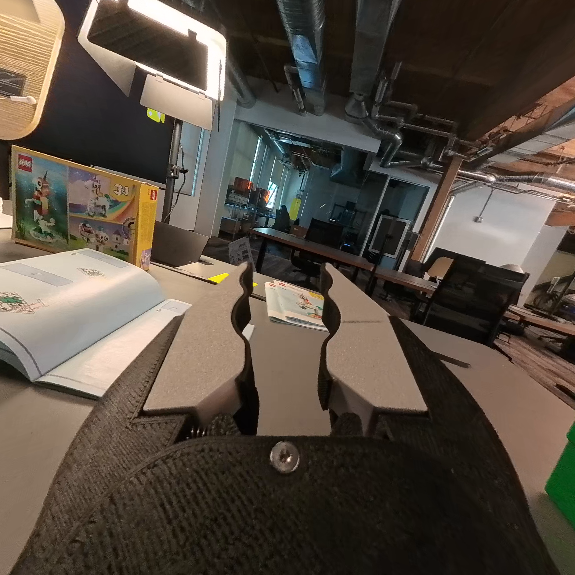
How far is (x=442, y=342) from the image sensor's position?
49.5 centimetres

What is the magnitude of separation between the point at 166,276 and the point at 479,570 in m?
0.46

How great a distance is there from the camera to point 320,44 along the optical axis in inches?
108.47

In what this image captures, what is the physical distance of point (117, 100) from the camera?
3.910 feet

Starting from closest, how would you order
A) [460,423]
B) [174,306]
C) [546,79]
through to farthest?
[460,423], [174,306], [546,79]

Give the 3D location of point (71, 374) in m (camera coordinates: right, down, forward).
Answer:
(-0.160, 0.065, 0.183)

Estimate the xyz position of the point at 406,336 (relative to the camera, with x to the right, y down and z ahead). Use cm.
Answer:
(4.1, 1.7, 8.4)

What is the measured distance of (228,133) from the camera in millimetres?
4806

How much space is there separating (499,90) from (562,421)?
4.58m

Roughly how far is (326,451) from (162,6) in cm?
61.5

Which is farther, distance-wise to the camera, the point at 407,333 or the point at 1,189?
the point at 1,189

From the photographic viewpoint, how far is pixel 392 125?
13.921 feet

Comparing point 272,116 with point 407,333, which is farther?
point 272,116

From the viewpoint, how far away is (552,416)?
1.085 feet

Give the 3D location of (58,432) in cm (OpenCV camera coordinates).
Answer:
(-13.6, 8.6, 14.6)

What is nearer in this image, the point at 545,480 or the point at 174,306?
the point at 545,480

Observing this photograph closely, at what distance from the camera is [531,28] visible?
8.170ft

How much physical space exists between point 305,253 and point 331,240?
0.38m

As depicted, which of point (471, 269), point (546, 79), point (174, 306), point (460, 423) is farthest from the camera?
point (546, 79)

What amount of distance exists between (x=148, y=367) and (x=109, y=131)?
157.7 cm

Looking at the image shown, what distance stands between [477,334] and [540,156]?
4.46 metres

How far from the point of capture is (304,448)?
52 mm

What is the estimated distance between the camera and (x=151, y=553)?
39mm
